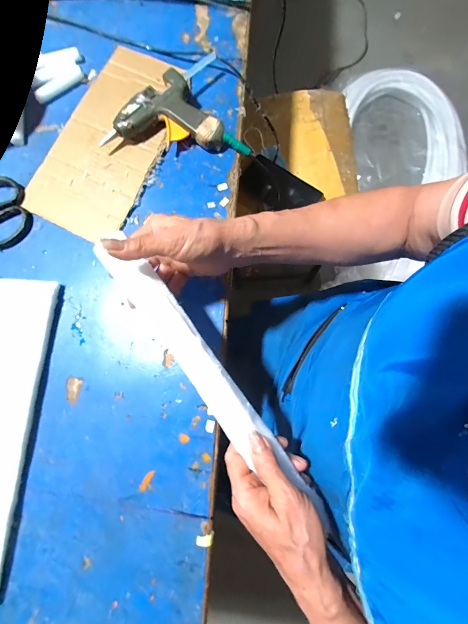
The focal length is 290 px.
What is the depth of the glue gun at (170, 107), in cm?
38.3
